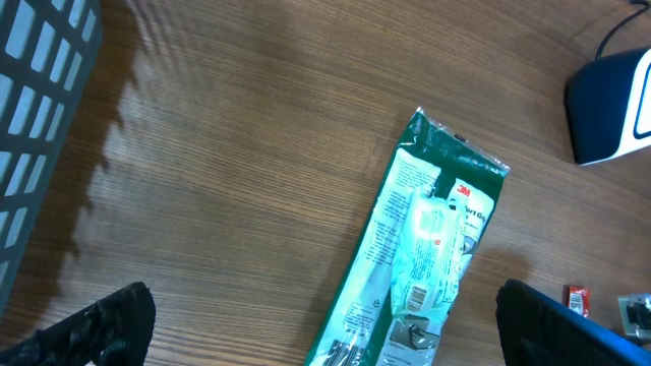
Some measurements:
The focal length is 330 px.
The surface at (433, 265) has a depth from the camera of 30.6cm.
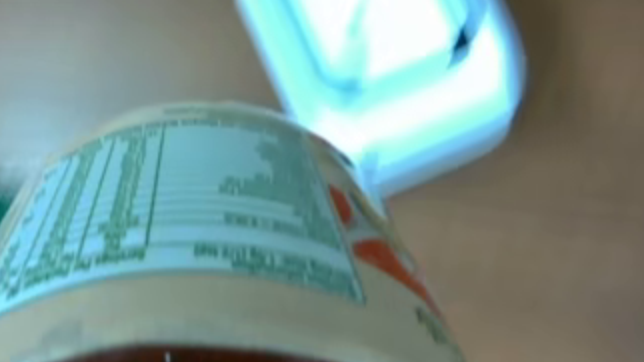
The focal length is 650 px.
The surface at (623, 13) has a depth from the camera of 33.9cm.
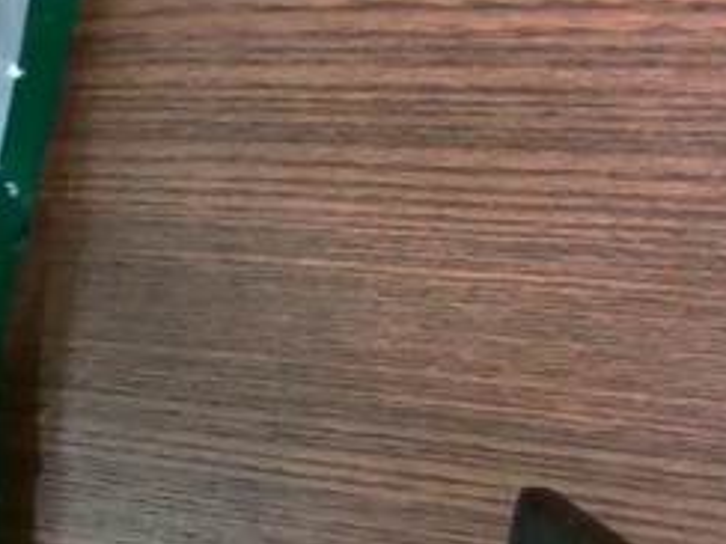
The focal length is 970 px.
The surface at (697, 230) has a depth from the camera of 13.0cm.
